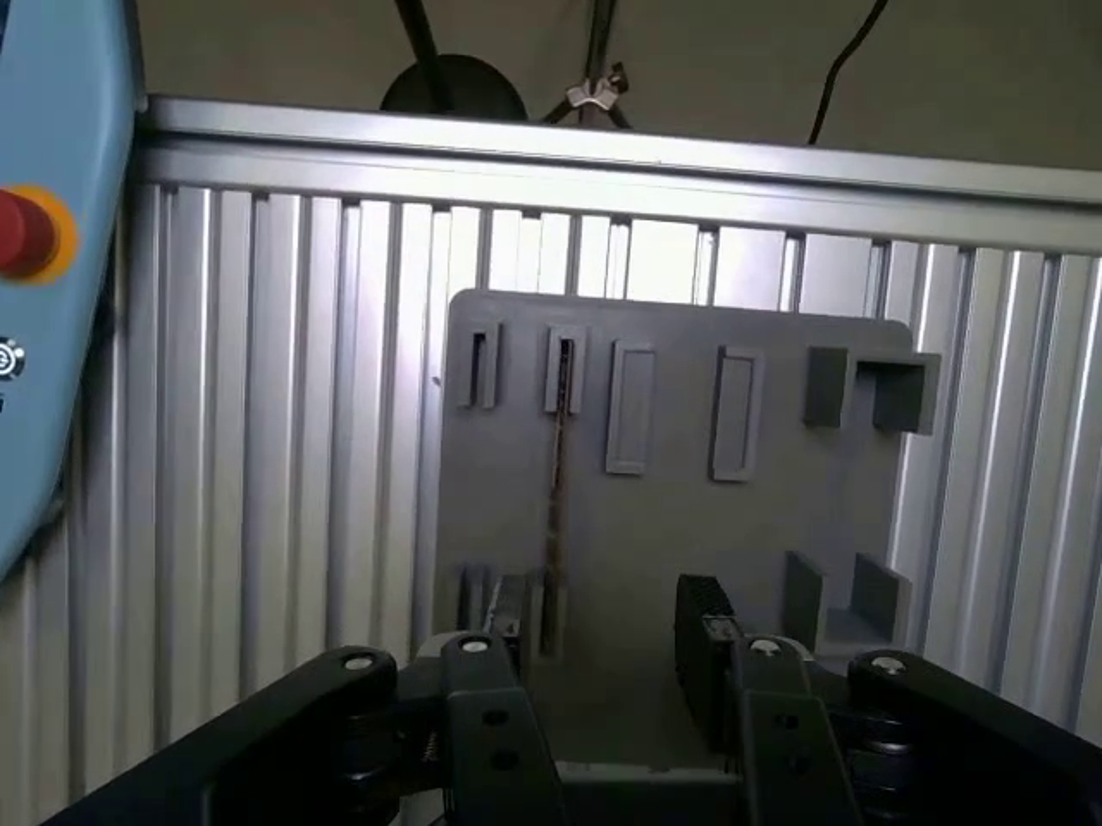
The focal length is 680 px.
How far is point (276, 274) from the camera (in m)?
0.300
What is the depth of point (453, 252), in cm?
30.1
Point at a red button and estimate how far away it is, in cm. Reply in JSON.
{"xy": [28, 240], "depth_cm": 24.2}
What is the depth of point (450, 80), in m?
1.012
